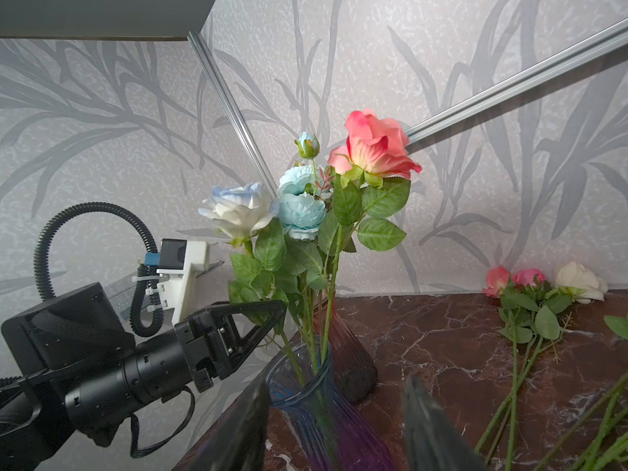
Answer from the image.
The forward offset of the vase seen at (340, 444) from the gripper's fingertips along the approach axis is 13 cm.
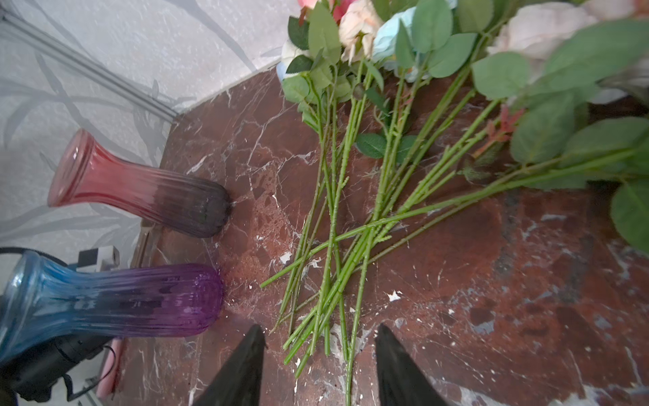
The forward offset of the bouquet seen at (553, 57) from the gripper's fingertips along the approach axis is 14 cm.
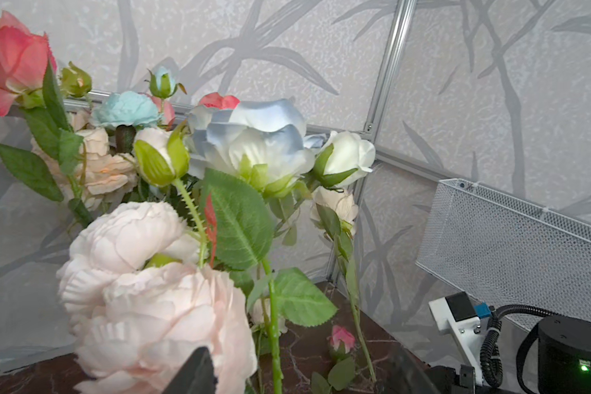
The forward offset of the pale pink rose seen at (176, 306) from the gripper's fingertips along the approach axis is 4 cm.
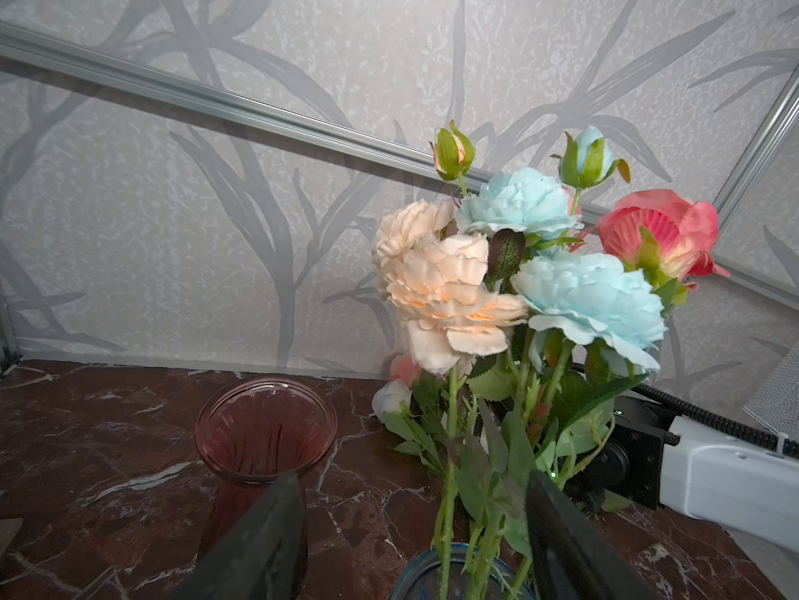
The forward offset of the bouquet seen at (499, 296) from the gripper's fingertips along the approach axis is 9 cm.
